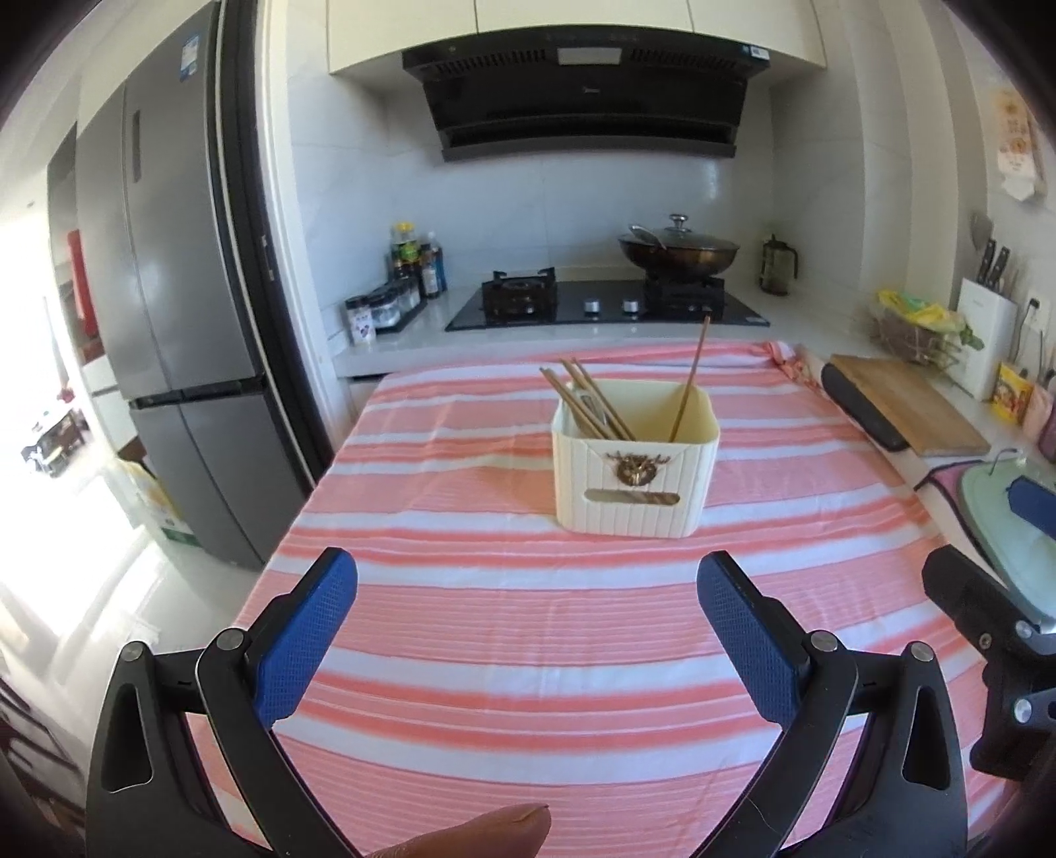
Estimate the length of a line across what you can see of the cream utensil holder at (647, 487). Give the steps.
Actual size ≈ 15.4 cm
Edge pixels: (553, 456), (714, 461)
Size in pixels = sqrt((714 - 553)^2 + (461 - 456)^2) = 161 px
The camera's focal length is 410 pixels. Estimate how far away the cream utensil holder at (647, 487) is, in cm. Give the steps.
Depth = focal length * actual size / size in pixels = 410 * 15.4 / 161 = 39.2 cm
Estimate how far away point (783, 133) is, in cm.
80.3
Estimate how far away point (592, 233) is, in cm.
115.8
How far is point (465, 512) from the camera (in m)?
0.47
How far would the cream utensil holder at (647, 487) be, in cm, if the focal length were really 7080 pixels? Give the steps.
Depth = focal length * actual size / size in pixels = 7080 * 15.4 / 161 = 677.2 cm
